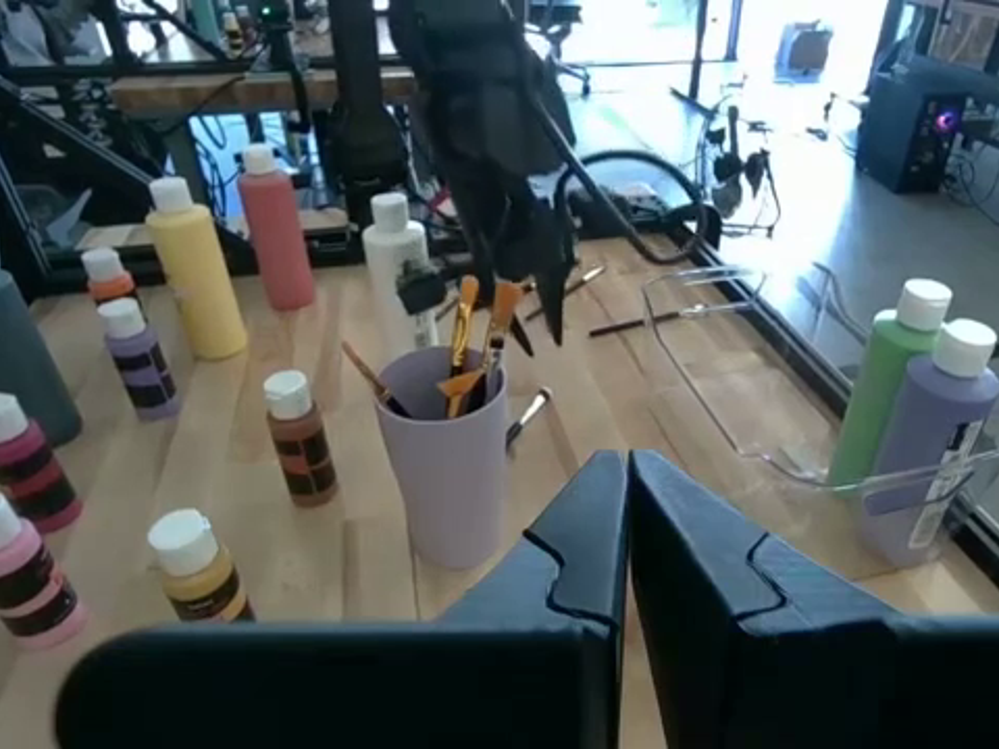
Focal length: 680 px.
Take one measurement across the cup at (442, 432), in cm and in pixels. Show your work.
Real size ≈ 14.0 cm
Endpoints: (442, 348), (442, 564)
Size in pixels = 564 − 348 = 216 px
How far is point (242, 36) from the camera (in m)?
1.754
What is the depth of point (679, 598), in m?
0.076
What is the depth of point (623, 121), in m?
4.001
